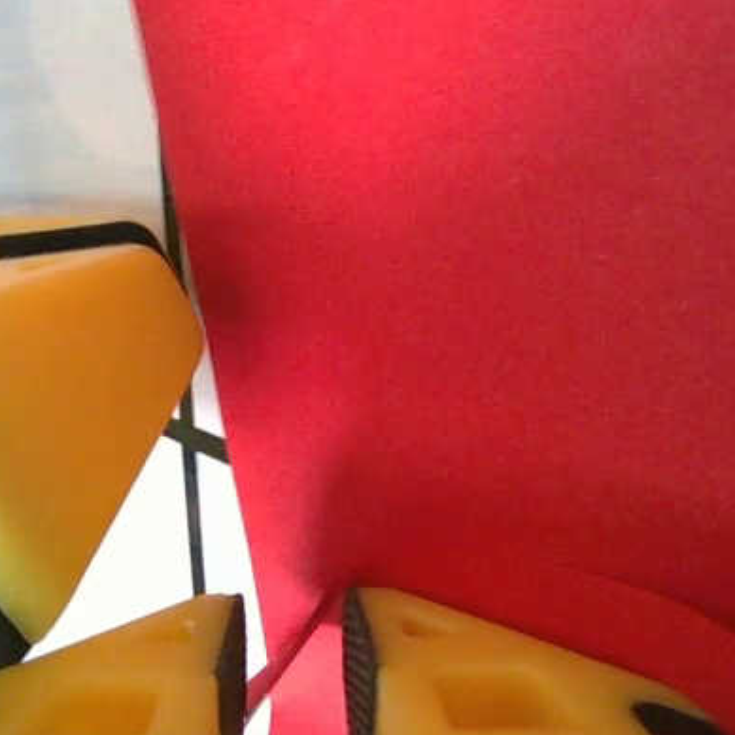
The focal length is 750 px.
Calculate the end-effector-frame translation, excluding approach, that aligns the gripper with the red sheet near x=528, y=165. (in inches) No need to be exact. Right: 1 inch and up: 2 inches.
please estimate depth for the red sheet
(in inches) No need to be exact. About 3 inches.
